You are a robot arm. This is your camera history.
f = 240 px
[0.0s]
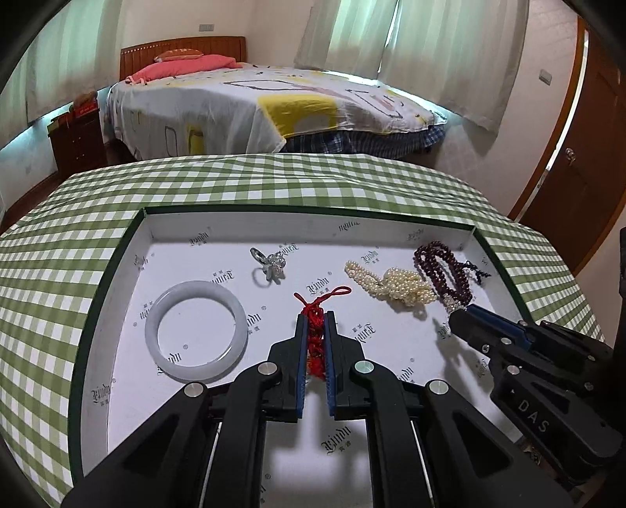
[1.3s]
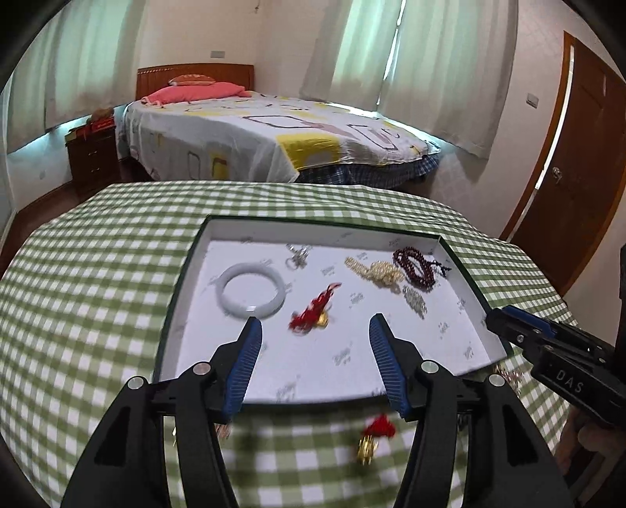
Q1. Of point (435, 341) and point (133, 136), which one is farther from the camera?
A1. My answer is point (133, 136).

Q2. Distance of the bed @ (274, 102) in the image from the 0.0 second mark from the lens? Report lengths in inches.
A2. 14.5 inches or so.

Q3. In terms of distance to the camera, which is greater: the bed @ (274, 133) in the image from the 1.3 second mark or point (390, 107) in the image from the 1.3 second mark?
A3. My answer is point (390, 107) in the image from the 1.3 second mark.

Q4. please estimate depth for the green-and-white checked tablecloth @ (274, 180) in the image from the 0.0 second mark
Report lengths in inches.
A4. The depth is 10.7 inches.

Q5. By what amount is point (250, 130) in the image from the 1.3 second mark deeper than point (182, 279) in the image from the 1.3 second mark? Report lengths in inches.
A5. 12.8 inches more distance.

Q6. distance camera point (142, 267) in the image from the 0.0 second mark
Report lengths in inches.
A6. It's roughly 6.3 inches from the lens.

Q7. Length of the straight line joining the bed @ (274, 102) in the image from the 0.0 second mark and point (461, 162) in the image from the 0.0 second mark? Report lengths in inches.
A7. Approximately 59.0 inches.

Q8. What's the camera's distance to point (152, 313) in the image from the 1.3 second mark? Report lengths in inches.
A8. Depth: 7.5 inches.

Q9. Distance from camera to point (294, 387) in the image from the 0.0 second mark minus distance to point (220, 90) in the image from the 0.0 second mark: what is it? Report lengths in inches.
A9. That's about -12.8 inches.

